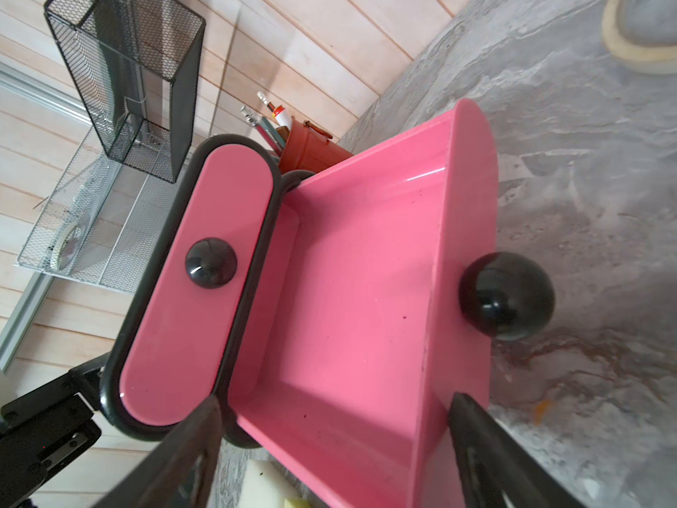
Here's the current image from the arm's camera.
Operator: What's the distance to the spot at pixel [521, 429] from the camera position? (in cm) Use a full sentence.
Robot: The spot at pixel [521, 429] sits 14.0cm from the camera.
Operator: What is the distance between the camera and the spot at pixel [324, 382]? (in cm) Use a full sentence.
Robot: The spot at pixel [324, 382] is at a depth of 17.4cm.
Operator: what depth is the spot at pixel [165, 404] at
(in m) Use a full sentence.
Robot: The distance between the lens and the spot at pixel [165, 404] is 0.153m.
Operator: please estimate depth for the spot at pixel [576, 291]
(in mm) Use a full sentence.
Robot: The spot at pixel [576, 291] lies at roughly 137mm from the camera.
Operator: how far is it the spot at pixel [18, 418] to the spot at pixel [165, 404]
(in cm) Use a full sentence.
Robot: The spot at pixel [165, 404] lies at a distance from the spot at pixel [18, 418] of about 18.1cm.
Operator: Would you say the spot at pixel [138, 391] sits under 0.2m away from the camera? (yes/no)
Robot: Yes
